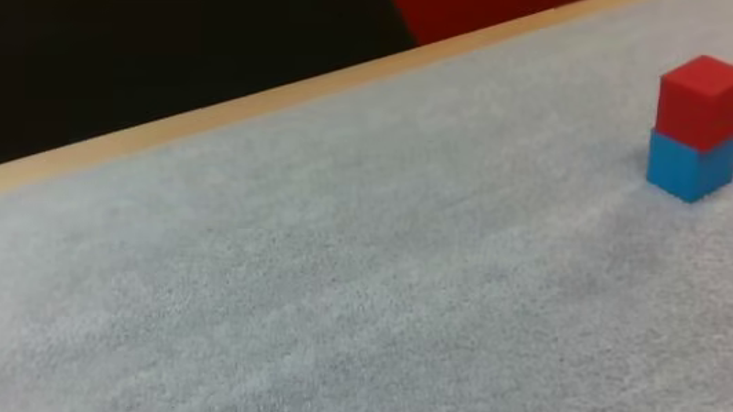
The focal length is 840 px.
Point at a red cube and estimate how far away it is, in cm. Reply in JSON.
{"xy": [703, 94], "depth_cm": 50.0}
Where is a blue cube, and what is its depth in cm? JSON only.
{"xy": [685, 172], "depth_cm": 53.9}
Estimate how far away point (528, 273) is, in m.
0.517
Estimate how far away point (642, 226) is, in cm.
53.7
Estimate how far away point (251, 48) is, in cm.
99.0
